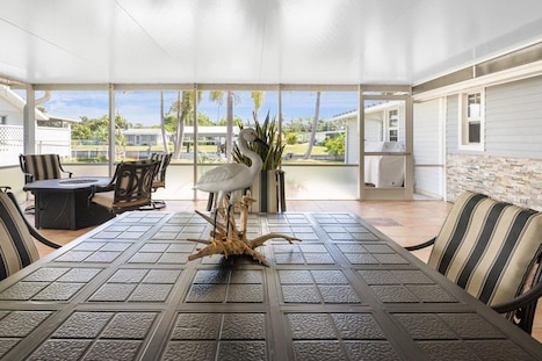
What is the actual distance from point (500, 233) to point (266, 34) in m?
3.50

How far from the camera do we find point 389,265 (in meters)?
1.49

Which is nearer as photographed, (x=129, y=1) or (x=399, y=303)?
(x=399, y=303)

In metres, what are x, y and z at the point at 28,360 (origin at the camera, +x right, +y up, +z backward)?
(-0.53, -0.39, -0.80)

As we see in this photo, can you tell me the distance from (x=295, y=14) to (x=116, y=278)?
3194 mm

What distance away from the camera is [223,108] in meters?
7.91

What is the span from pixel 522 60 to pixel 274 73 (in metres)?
3.73

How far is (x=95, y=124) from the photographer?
7799 mm

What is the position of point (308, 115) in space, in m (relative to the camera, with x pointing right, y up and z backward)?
(0.81, 1.44, -8.08)

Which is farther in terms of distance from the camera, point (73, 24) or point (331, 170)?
point (331, 170)

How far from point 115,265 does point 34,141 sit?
7810 mm

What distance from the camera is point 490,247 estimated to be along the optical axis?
1.56 metres

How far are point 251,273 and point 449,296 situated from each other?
66 centimetres

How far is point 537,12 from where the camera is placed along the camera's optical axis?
3735mm

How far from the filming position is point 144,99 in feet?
25.6

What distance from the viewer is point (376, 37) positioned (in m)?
4.52

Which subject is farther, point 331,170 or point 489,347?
point 331,170

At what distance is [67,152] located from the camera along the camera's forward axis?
25.8ft

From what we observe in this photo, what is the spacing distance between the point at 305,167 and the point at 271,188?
17.1 ft

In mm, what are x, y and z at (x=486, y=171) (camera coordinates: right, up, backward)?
(3739, 177, -6592)

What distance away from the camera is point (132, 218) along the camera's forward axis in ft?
7.43

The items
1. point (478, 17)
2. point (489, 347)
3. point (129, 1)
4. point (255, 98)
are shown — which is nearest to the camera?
point (489, 347)

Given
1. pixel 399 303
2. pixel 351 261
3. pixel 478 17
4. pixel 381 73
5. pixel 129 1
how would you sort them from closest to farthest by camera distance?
pixel 399 303 → pixel 351 261 → pixel 129 1 → pixel 478 17 → pixel 381 73
